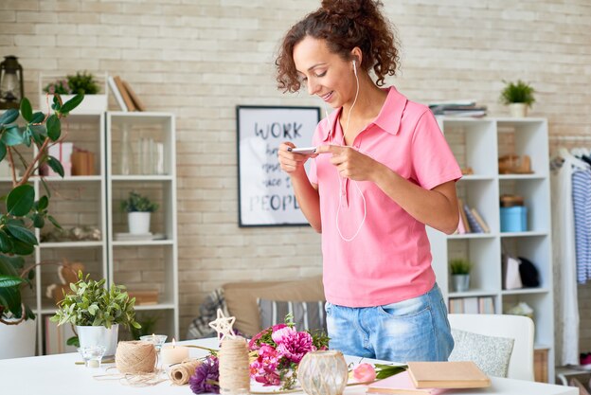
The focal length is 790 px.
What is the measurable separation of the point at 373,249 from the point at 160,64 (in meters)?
3.10

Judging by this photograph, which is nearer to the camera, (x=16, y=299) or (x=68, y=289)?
(x=16, y=299)

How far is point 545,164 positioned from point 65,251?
118 inches

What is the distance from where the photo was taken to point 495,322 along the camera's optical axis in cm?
285

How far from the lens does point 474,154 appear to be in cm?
510

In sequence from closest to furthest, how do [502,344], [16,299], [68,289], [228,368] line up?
[228,368] → [502,344] → [16,299] → [68,289]

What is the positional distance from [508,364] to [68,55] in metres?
3.04

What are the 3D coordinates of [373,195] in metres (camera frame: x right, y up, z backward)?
(0.19, 0.00, -1.93)

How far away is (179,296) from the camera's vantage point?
4707 mm

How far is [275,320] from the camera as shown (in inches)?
168

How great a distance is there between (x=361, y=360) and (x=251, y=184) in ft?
10.1

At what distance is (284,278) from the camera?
16.1 feet

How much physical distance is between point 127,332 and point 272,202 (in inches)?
45.5

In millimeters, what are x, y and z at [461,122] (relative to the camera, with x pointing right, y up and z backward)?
(1037, 467, -4926)

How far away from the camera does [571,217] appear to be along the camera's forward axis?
5055 mm

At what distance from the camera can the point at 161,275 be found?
4695 millimetres

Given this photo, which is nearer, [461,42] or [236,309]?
[236,309]

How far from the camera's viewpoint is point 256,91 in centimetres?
486

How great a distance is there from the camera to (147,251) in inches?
184

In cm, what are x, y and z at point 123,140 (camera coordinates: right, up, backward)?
(-97, 32, -446)

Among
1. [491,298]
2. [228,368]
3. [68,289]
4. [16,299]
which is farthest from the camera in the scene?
[491,298]

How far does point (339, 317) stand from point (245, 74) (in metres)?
3.11

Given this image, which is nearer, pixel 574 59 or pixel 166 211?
pixel 166 211
